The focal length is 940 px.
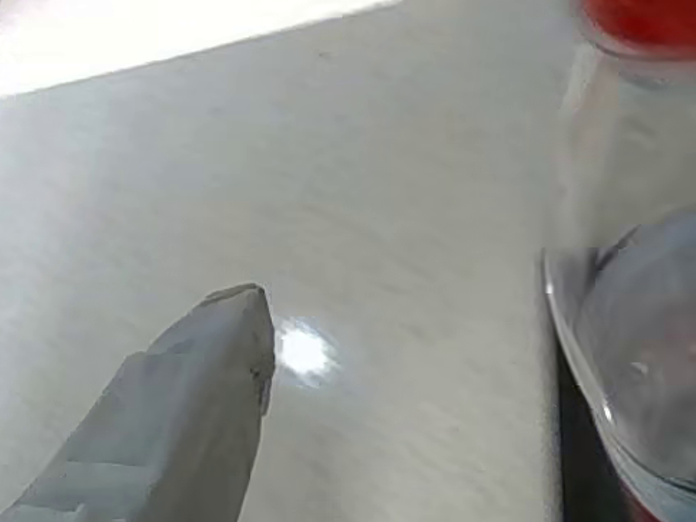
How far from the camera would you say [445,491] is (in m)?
0.30

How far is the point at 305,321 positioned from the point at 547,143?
4.68 inches

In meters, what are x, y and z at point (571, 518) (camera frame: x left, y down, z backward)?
(-0.067, 0.077, -0.268)

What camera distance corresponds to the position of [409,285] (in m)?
0.36

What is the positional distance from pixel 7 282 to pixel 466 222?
0.688 feet

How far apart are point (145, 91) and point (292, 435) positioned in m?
0.23

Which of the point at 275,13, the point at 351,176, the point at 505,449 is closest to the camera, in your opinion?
the point at 505,449

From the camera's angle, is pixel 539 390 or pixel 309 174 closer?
pixel 539 390

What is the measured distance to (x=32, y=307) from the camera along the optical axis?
42.7 centimetres

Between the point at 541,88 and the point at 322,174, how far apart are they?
0.325 feet

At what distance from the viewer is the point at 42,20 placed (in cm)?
250.8

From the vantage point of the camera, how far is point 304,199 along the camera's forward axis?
406 millimetres

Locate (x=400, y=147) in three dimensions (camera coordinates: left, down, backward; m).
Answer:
(-0.023, -0.047, -0.403)

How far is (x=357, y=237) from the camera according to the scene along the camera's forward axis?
1.249 ft

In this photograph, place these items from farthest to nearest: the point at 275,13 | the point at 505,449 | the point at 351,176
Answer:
the point at 275,13, the point at 351,176, the point at 505,449

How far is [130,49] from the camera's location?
2286 mm

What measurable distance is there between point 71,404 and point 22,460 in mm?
27

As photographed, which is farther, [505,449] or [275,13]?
[275,13]

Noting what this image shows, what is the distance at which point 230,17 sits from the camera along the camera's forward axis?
2.21 metres

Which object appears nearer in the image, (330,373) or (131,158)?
(330,373)

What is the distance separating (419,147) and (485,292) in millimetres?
86

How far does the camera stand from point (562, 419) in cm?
29.2

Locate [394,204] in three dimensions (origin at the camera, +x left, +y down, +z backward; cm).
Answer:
(-2.0, -2.2, -38.4)
